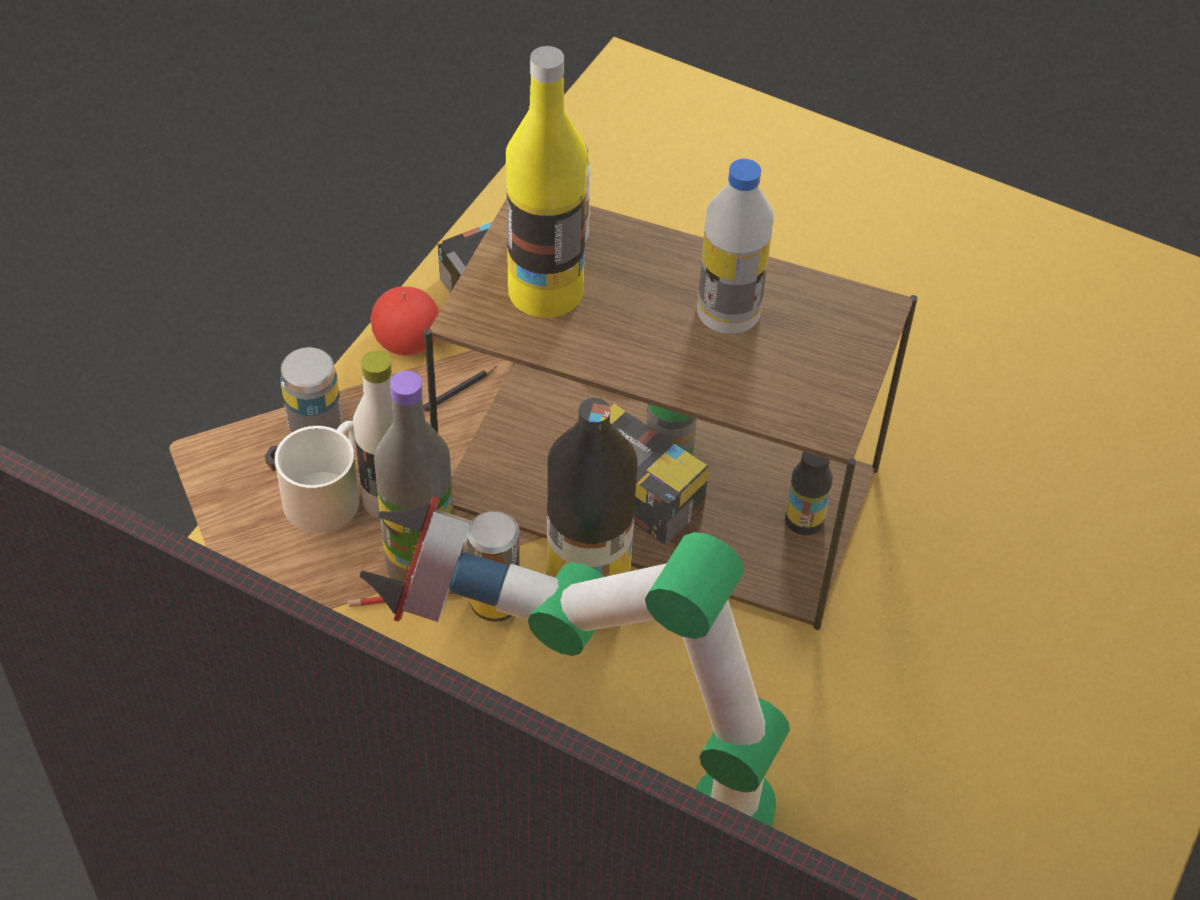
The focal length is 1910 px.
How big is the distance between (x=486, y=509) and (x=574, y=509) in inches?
10.42

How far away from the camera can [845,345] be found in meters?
1.899

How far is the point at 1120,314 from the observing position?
232.5 centimetres

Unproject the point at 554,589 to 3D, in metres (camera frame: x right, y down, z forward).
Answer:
(-0.044, 0.134, 1.842)

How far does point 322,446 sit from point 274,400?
1.037 meters

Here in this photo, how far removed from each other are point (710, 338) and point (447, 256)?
484mm

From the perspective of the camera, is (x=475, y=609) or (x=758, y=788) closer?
(x=758, y=788)

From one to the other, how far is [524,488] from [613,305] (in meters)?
0.293

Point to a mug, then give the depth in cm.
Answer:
(318, 477), 213.3 cm

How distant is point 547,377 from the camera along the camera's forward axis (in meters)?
2.228

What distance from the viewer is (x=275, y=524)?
6.878 ft

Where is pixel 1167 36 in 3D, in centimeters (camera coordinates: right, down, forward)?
(110.9, -80.8, 374.2)

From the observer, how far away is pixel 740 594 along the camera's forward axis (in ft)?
6.713

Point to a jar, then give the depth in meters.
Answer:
(310, 389), 2.098 meters

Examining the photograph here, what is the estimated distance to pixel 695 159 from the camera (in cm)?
247.5

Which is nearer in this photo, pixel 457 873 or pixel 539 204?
pixel 457 873

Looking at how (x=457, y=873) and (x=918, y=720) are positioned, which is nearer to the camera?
(x=457, y=873)

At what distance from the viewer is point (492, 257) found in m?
1.961

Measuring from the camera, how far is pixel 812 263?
2.365 metres
